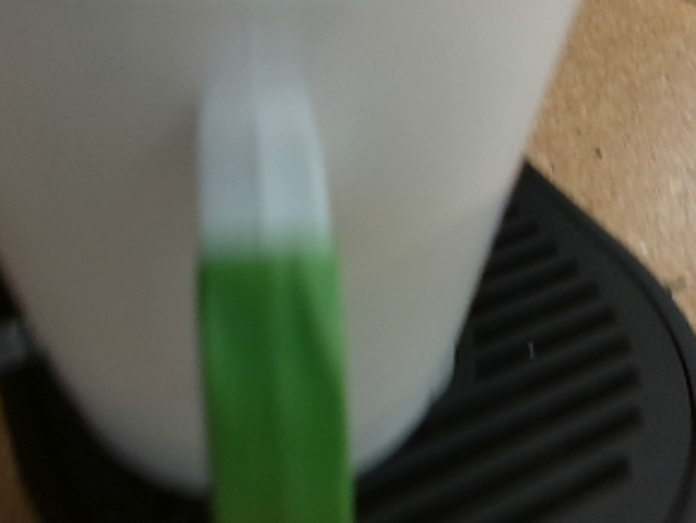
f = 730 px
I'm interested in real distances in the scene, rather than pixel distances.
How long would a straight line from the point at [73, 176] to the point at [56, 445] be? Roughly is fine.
Estimated: 0.06 m.
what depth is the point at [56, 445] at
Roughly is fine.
Somewhere near 0.11 m.
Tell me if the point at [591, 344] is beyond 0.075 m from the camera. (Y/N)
Y
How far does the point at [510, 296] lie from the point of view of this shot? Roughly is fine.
Its depth is about 0.14 m.
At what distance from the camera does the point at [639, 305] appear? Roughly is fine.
I'd say 0.14 m.
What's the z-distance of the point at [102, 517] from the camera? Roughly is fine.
About 0.10 m.
